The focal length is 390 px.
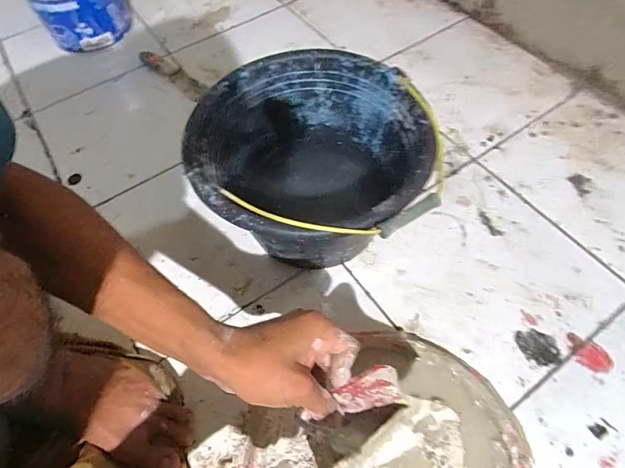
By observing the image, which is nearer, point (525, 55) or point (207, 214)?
point (207, 214)

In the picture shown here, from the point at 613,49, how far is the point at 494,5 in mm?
257

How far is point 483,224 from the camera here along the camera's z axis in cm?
60.0

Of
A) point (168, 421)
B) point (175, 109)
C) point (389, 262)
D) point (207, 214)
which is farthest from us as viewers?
point (175, 109)

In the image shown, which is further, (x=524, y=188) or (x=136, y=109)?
(x=136, y=109)

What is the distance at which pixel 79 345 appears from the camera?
502mm

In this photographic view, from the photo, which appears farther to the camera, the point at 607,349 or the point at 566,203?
the point at 566,203

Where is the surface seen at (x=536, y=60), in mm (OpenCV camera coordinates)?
(450, -348, 783)

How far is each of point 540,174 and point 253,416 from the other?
1.867ft

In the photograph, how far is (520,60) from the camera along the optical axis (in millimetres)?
786

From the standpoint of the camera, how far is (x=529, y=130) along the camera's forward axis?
68.8 centimetres

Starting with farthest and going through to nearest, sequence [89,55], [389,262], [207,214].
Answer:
[89,55] → [207,214] → [389,262]

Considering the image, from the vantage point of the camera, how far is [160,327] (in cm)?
31.5

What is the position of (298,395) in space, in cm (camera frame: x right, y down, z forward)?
(-1.1, 12.6, 30.6)

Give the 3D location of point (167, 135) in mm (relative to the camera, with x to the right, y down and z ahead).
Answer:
(-276, -187, 743)

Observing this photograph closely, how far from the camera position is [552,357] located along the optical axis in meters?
0.496

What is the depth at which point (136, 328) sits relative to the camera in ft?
1.050

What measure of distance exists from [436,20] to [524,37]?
0.186 metres

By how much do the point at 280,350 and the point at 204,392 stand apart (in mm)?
232

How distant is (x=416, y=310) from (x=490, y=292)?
0.351 feet

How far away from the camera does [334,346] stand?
13.45 inches

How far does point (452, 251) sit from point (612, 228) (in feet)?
0.802

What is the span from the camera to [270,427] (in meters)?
0.460
